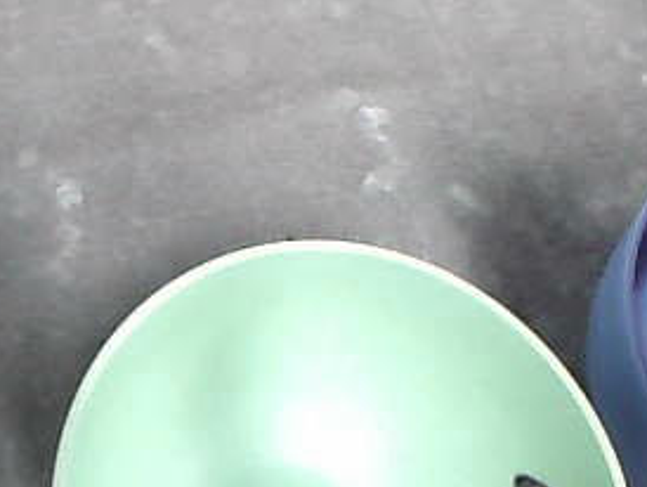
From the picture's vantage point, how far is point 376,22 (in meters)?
0.449

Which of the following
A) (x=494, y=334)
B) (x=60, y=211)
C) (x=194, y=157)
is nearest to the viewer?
(x=494, y=334)

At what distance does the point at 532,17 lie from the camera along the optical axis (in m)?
0.474

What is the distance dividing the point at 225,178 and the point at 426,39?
4.53 inches

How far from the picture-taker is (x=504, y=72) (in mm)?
454

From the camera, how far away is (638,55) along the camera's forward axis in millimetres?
480

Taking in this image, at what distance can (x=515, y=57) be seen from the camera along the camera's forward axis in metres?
0.460

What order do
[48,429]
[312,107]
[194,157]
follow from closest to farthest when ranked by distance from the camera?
1. [48,429]
2. [194,157]
3. [312,107]

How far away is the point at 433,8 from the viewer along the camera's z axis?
1.513 ft

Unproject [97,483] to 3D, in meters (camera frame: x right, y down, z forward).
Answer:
(-0.058, 0.062, 0.268)

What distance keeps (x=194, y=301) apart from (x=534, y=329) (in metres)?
0.157

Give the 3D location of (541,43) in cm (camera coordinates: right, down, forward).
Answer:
(9.1, -8.4, 46.8)

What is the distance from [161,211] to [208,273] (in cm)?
9.9

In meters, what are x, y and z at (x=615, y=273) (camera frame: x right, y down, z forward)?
(0.087, 0.009, 0.332)

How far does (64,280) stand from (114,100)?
0.077 metres

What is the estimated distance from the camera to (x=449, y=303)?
0.307 metres

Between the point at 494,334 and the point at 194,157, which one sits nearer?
the point at 494,334

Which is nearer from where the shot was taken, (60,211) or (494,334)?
(494,334)

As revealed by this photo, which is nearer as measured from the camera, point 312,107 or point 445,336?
point 445,336

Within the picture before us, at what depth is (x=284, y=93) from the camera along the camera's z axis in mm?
418

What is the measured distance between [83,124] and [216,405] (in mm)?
125

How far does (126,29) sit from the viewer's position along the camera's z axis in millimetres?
412

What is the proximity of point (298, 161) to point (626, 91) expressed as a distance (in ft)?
0.502
